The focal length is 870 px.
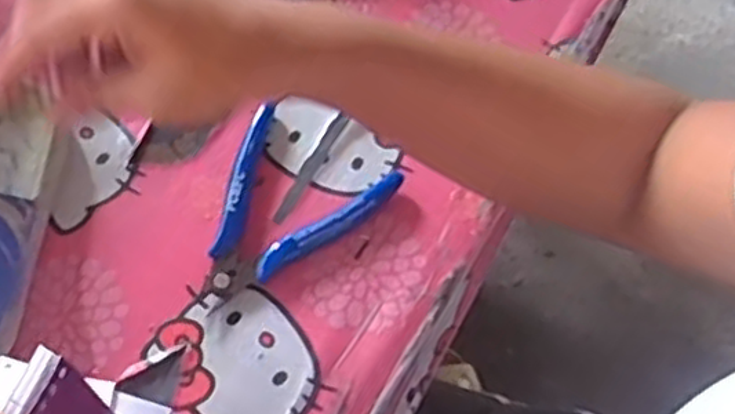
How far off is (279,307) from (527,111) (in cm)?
15.3

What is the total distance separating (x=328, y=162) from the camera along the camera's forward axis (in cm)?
47.8

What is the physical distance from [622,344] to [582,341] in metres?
0.06

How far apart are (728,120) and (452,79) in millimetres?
120

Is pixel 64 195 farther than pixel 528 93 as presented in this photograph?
Yes

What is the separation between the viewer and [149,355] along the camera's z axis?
0.41m

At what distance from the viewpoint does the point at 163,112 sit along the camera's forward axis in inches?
13.72

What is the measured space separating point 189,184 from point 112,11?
149 millimetres

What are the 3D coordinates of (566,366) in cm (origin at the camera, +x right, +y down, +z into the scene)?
(31.0, 25.1, 140.5)

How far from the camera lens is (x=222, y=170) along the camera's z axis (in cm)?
45.9

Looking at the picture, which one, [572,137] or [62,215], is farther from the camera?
[62,215]

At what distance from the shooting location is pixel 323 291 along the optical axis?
0.44m

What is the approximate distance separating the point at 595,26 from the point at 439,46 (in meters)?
0.19

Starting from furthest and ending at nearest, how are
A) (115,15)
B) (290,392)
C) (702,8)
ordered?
1. (702,8)
2. (290,392)
3. (115,15)

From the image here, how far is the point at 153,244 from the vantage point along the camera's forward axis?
0.45 m

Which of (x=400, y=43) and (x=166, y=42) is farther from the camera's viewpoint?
(x=400, y=43)

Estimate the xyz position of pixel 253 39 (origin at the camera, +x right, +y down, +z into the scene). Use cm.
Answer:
(-4.5, -6.6, 34.0)

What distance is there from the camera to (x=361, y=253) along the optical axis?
452mm

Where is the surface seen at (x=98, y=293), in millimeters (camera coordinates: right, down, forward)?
(-137, 44, 431)

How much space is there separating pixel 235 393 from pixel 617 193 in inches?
7.77

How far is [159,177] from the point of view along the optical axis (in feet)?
1.51

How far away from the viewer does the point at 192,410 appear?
1.336ft

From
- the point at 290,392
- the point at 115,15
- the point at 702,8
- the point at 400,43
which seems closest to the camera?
the point at 115,15
